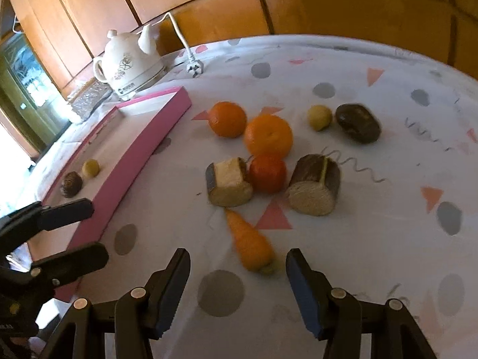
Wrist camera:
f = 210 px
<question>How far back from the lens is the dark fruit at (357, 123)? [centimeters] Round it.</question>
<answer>15 centimeters from the camera.</answer>
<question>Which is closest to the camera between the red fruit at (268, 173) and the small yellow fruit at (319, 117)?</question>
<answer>The red fruit is the nearer one.</answer>
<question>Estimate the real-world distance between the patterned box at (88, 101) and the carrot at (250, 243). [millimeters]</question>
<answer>I get 732 millimeters.</answer>
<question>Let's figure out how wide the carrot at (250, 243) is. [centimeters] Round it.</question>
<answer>It measures about 2 centimeters.</answer>
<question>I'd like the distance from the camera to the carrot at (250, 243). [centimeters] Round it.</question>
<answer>That's 12 centimeters.</answer>
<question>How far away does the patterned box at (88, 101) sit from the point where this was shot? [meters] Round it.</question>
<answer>It's 0.51 meters away.</answer>
